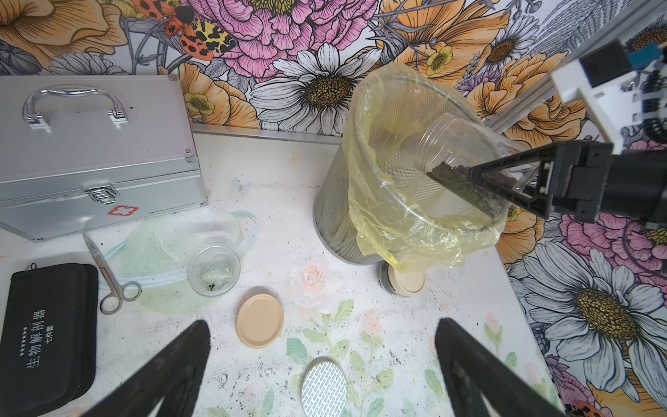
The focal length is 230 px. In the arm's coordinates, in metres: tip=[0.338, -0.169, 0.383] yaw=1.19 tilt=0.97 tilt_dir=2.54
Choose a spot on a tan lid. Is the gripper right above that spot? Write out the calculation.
Tan lid: at (260, 319)
Where the gripper would land: (262, 328)
Error right in the image ≈ -0.004 m
Error up in the image ≈ 0.013 m
Image right, in the arm's axes = (cos(yaw), sin(yaw)) = (cos(1.19), sin(1.19)) = (0.372, 0.928)
Image up, in the arm's axes = (-sin(yaw), cos(yaw)) = (-0.928, 0.372)
Move = error right · image right + error up · image up = -0.004 · (0.372, 0.928) + 0.013 · (-0.928, 0.372) = (-0.014, 0.001) m
Goal = tip + move = (0.338, -0.169) + (-0.014, 0.001) = (0.324, -0.168) m
Distance to move = √((-0.014)² + 0.001²) = 0.014 m
Lined up (within 0.02 m)? 0.014 < 0.02, so yes
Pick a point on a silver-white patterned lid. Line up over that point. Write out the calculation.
Silver-white patterned lid: at (325, 385)
Where the gripper would land: (262, 328)
Error right in the image ≈ 0.115 m
Error up in the image ≈ -0.082 m
Image right, in the arm's axes = (cos(yaw), sin(yaw)) = (cos(1.19), sin(1.19)) = (0.372, 0.928)
Image up, in the arm's axes = (-sin(yaw), cos(yaw)) = (-0.928, 0.372)
Move = error right · image right + error up · image up = 0.115 · (0.372, 0.928) + (-0.082) · (-0.928, 0.372) = (0.119, 0.076) m
Goal = tip + move = (0.338, -0.169) + (0.119, 0.076) = (0.457, -0.093) m
Distance to move = √(0.119² + 0.076²) = 0.141 m
Lined up to begin with (within 0.02 m)? 0.141 ≥ 0.02, so no
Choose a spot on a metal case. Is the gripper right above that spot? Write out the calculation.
Metal case: at (98, 165)
Where the gripper would land: (262, 328)
Error right in the image ≈ -0.232 m
Error up in the image ≈ 0.173 m
Image right, in the arm's axes = (cos(yaw), sin(yaw)) = (cos(1.19), sin(1.19)) = (0.372, 0.928)
Image up, in the arm's axes = (-sin(yaw), cos(yaw)) = (-0.928, 0.372)
Move = error right · image right + error up · image up = -0.232 · (0.372, 0.928) + 0.173 · (-0.928, 0.372) = (-0.247, -0.151) m
Goal = tip + move = (0.338, -0.169) + (-0.247, -0.151) = (0.091, -0.320) m
Distance to move = √((-0.247)² + (-0.151)²) = 0.289 m
Lined up (within 0.02 m)? 0.289 ≥ 0.02, so no
